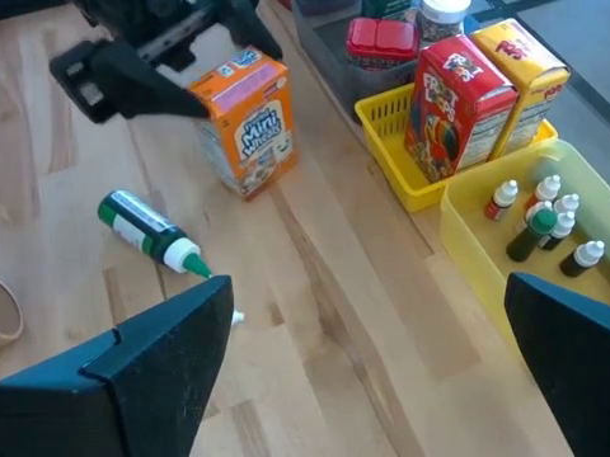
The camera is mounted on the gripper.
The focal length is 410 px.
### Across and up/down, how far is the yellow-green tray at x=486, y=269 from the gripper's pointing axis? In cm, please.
9.7cm right; 8.2cm down

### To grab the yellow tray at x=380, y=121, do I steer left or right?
right

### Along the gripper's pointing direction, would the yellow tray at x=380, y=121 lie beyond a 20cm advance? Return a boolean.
true

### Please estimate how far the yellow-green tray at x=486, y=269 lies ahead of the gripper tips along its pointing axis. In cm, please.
17.9cm

